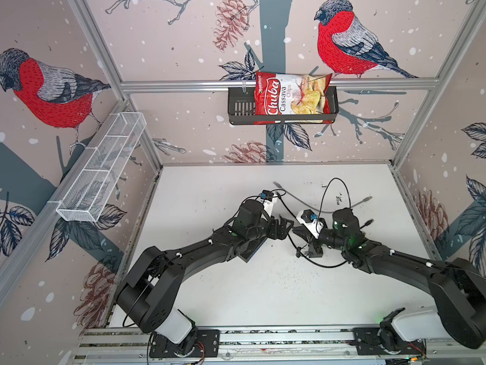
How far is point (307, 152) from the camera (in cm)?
126.1
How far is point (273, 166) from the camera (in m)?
1.277
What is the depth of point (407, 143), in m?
1.191
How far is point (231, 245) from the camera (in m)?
0.620
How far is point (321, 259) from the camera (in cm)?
92.0
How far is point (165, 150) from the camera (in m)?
1.232
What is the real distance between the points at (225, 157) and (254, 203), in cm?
61.8
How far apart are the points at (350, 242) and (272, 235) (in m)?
0.230
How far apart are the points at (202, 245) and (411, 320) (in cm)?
51.5
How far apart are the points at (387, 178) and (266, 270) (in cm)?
73.9
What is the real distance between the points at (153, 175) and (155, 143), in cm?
17.0
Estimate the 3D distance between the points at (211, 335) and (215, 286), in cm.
14.7
